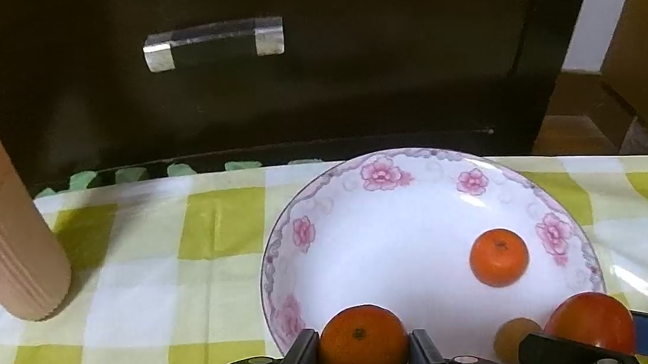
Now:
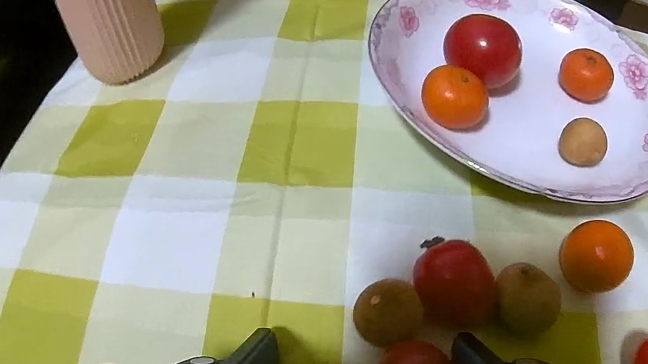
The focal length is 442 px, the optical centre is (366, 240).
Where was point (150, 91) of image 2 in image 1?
[68, 332]
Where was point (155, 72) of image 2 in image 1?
[69, 305]
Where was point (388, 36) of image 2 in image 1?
[282, 266]
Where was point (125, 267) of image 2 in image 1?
out of view
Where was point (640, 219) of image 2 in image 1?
out of view
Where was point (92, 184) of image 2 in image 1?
out of view
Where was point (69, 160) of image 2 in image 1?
out of view
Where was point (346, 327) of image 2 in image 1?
out of view
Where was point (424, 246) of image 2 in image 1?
out of view
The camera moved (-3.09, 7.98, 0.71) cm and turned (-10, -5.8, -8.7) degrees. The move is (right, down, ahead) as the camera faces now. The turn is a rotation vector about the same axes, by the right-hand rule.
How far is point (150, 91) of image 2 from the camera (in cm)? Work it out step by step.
Match in image 1: (68, 332)
Lens distortion: too large to triangulate
Depth ≈ 23.2 cm
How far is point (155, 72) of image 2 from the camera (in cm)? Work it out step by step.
Match in image 1: (69, 305)
Lens distortion: too large to triangulate
Depth ≈ 24.2 cm
